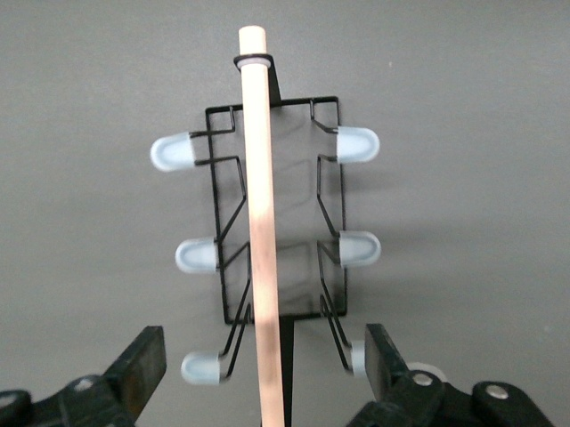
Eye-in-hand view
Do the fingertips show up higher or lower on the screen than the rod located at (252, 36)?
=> lower
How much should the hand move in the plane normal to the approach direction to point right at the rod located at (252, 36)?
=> 0.007 m to the left; 0.149 m up
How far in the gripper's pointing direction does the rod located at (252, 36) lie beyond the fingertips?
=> 0.014 m
